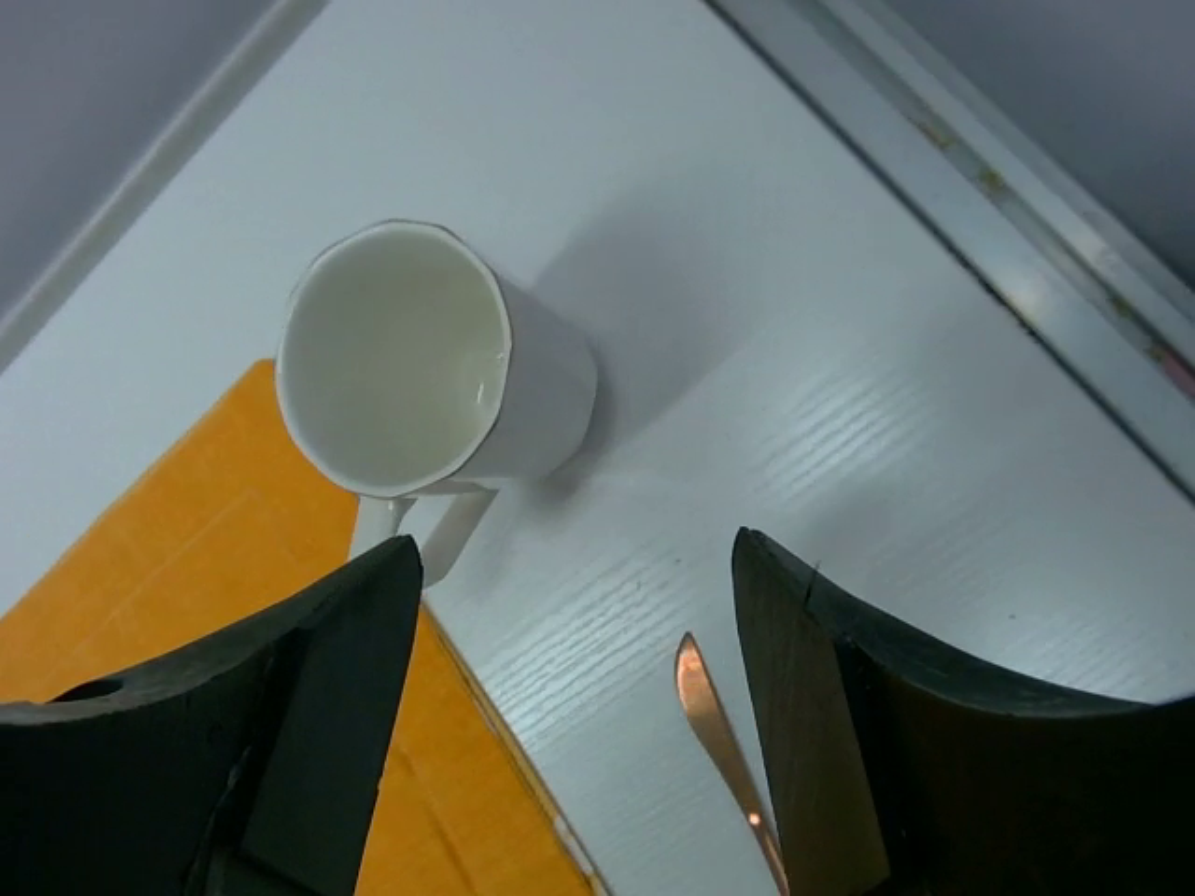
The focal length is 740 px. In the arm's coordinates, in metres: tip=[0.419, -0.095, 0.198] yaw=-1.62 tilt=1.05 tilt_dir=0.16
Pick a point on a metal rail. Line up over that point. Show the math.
Metal rail: pixel (971, 180)
Going straight down, the gripper lands at: (727, 553)
Error right in the image: about 0.101 m
Error up in the image: about 0.144 m
Image right, in the arm's axes = (cos(yaw), sin(yaw)) = (cos(-1.62), sin(-1.62)) = (-0.049, -0.999)
Image up, in the arm's axes = (-sin(yaw), cos(yaw)) = (0.999, -0.049)
Move = error right * image right + error up * image up = 0.101 * (-0.049, -0.999) + 0.144 * (0.999, -0.049) = (0.139, -0.108) m
Target = tip + move = (0.419, -0.095) + (0.139, -0.108) = (0.558, -0.203) m
Distance to move = sqrt(0.139^2 + (-0.108)^2) = 0.176 m
Lined up before the move (within 0.02 m)? 0.176 >= 0.02, so no
